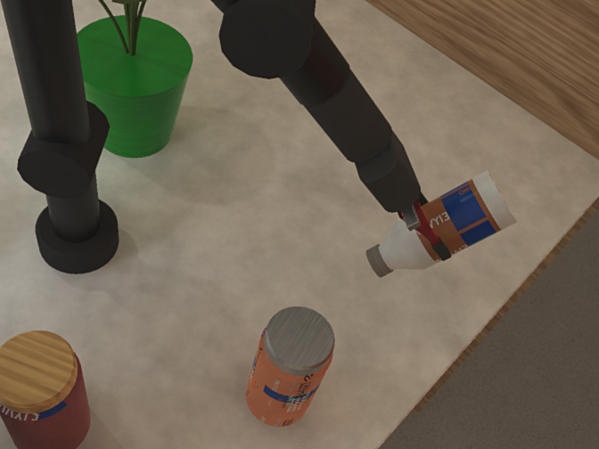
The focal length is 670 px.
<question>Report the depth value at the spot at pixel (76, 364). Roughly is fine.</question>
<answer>502 millimetres.</answer>
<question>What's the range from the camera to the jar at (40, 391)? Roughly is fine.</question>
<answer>Roughly 483 millimetres.</answer>
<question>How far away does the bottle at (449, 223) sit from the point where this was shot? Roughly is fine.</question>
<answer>The depth is 606 millimetres.</answer>
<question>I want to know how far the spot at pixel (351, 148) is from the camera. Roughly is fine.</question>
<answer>It's 531 millimetres away.</answer>
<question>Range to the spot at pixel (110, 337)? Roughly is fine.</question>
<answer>Looks like 647 millimetres.</answer>
